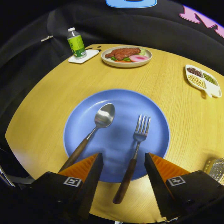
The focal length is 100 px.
the blue plate at (116, 135) camera depth: 20 centimetres
estimated 3D distance, pixel (130, 80) to the blue plate at (116, 135): 19 centimetres
viewer distance to the wooden table at (191, 124): 19 centimetres
the spoon at (93, 132) distance from lens: 20 centimetres
pixel (146, 54) z distance from camera: 36 centimetres
sensor-to-pixel (160, 116) distance: 19 centimetres
pixel (175, 117) vs pixel (130, 80) farther: Pixel (130, 80)
